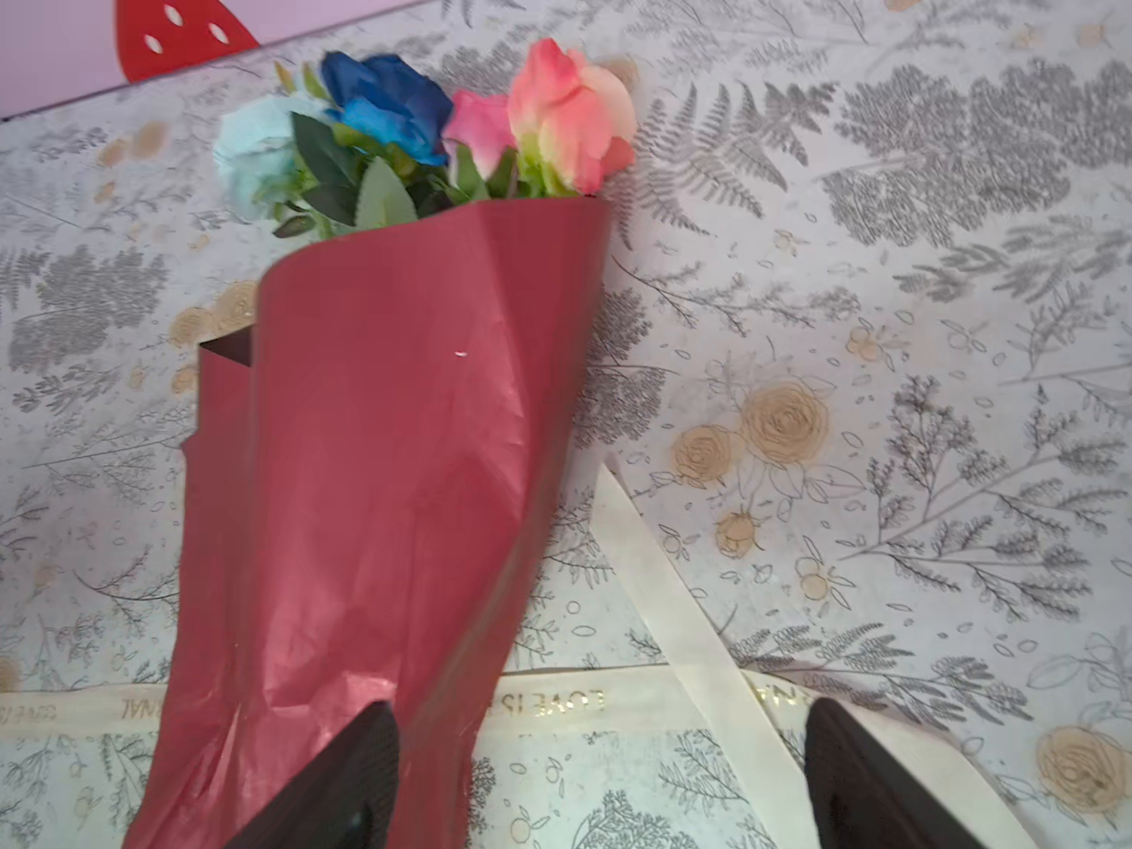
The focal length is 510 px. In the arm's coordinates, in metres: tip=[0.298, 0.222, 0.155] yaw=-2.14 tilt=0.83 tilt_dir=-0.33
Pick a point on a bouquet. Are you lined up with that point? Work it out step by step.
Bouquet: at (371, 488)
Where the gripper would land if it went straight down: (677, 673)
Offset right in the image ~ -0.097 m
Offset up in the image ~ 0.063 m
Image right, in the arm's axes = (cos(yaw), sin(yaw)) = (cos(-2.14), sin(-2.14)) = (-0.539, -0.842)
Image up, in the arm's axes = (-sin(yaw), cos(yaw)) = (0.842, -0.539)
Move = offset right * image right + offset up * image up = -0.097 * (-0.539, -0.842) + 0.063 * (0.842, -0.539) = (0.105, 0.048) m
New position = tip + move = (0.298, 0.222) + (0.105, 0.048) = (0.403, 0.270) m
Distance to move = sqrt(0.105**2 + 0.048**2) = 0.115 m
Lined up (within 0.02 m)? 0.115 >= 0.02, so no
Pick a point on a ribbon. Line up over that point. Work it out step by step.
Ribbon: at (561, 701)
Where the gripper would land if it went straight down: (677, 673)
Offset right in the image ~ -0.053 m
Offset up in the image ~ -0.011 m
Image right, in the arm's axes = (cos(yaw), sin(yaw)) = (cos(-2.14), sin(-2.14)) = (-0.539, -0.842)
Image up, in the arm's axes = (-sin(yaw), cos(yaw)) = (0.842, -0.539)
Move = offset right * image right + offset up * image up = -0.053 * (-0.539, -0.842) + (-0.011) * (0.842, -0.539) = (0.019, 0.051) m
New position = tip + move = (0.298, 0.222) + (0.019, 0.051) = (0.317, 0.273) m
Distance to move = sqrt(0.019**2 + 0.051**2) = 0.054 m
Lined up already (within 0.02 m)? 0.054 >= 0.02, so no
